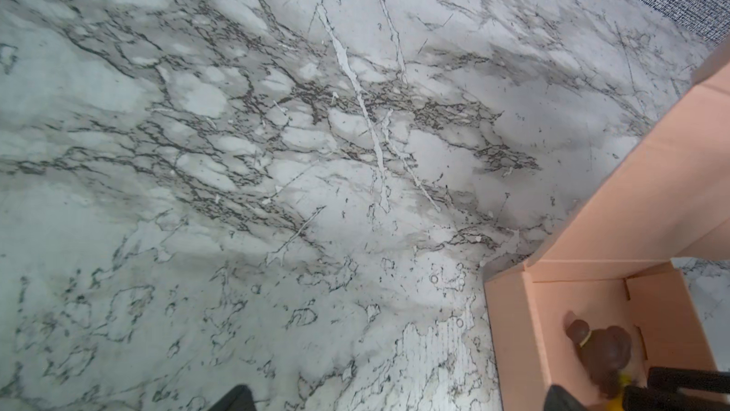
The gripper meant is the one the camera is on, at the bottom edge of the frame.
1. So how far away from us is the cardboard @ (716, 185) in this picture? (Unit: millimetres) Roughly is fine.
154
2. Whether the cardboard @ (716, 185) is to the gripper's right.
yes
3. Relative to the claw's center line in the wrist camera, how far up or down is the cardboard @ (716, 185)? (Unit: millimetres) Roughly is fine. Count up as positive.
36
